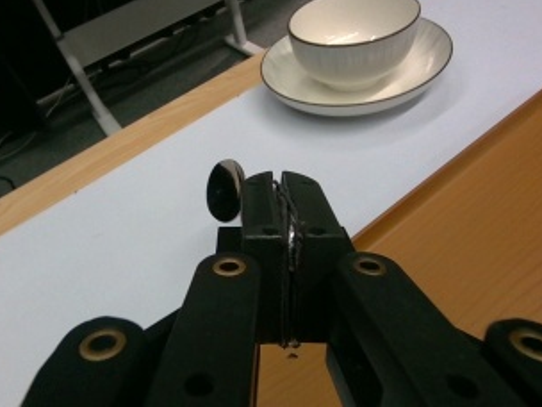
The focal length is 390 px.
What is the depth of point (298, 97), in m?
0.38
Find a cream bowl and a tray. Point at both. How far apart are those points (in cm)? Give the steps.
Cream bowl: at (352, 29), depth ≈ 39.0 cm
Tray: at (500, 234), depth ≈ 24.1 cm
Gap across the image ≈ 19.8 cm
Depth gap = 39.0 - 24.1 = 14.9 cm
Total distance = √(gap across the image² + depth gap²) = √(19.8² + 14.9²) = 24.8 cm
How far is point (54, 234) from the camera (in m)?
0.34
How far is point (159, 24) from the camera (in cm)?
163.0
